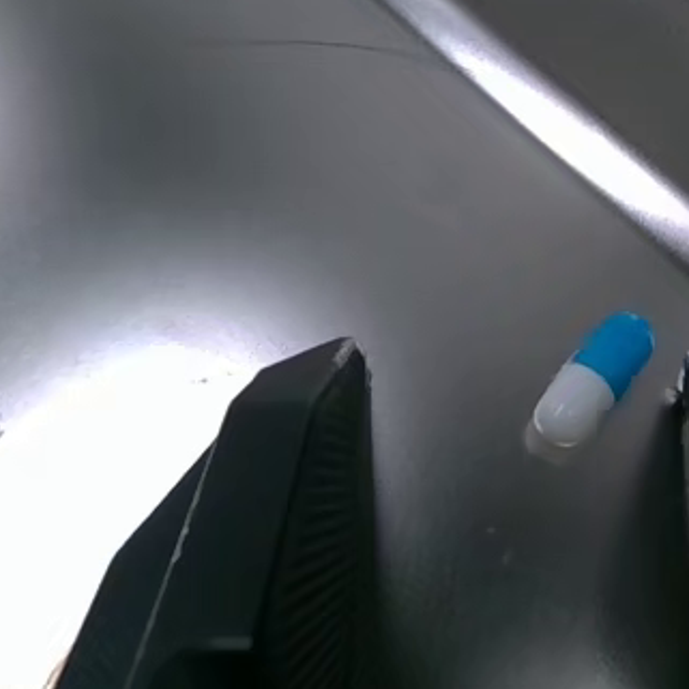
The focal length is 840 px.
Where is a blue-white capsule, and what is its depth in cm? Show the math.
Pixel: (595, 376)
Opposite edges: (539, 450), (640, 318)
Size in the image = √((640 − 539)² + (450 − 318)²) = 166 px
True size ≈ 2.1 cm
Distance = focal length × true size ÷ size in the image = 840 × 2.1 ÷ 166 = 10.6 cm
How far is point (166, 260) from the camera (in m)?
0.112
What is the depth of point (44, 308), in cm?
10.7
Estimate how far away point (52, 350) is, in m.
0.105
